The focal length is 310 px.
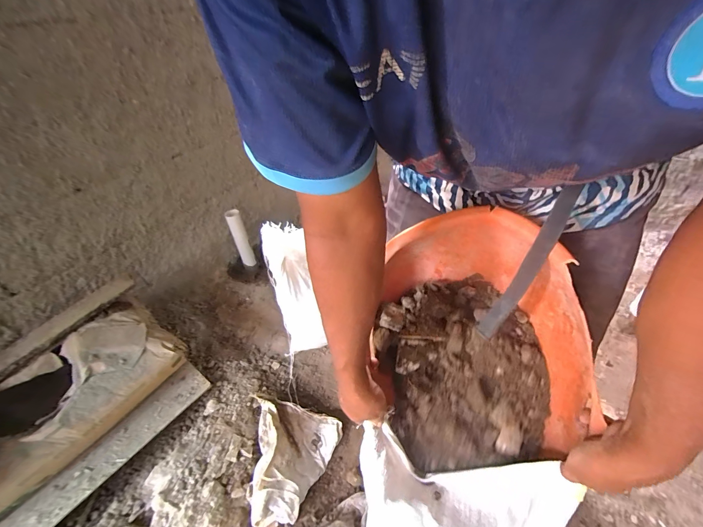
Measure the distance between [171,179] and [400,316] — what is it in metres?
0.978

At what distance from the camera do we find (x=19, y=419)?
0.744m

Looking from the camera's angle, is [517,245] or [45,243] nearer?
[517,245]

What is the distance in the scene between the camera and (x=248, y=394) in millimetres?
927

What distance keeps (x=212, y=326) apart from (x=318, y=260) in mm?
1029

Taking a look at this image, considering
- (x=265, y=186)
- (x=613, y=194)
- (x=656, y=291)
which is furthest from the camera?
(x=265, y=186)

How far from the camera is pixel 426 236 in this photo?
505 millimetres

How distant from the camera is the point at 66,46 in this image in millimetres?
708

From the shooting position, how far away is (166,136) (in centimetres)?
101.1

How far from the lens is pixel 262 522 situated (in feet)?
2.282

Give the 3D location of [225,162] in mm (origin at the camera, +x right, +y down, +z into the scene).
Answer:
(-505, -402, 1218)

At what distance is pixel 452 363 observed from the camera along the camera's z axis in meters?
0.526

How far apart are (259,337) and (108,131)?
80.2cm

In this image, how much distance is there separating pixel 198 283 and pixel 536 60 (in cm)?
138.2

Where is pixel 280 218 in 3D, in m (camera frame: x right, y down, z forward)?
(-0.350, -0.224, 1.512)

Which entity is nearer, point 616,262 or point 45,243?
point 616,262

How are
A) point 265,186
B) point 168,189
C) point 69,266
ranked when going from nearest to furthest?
point 69,266 → point 168,189 → point 265,186

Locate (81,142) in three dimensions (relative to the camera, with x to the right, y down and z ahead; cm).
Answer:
(-72.9, -32.7, 82.5)

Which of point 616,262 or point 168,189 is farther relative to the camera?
point 168,189

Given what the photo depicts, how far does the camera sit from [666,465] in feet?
0.954

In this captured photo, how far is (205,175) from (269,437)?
94.5cm

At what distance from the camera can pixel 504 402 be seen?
1.678 feet

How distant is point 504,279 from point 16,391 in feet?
3.989
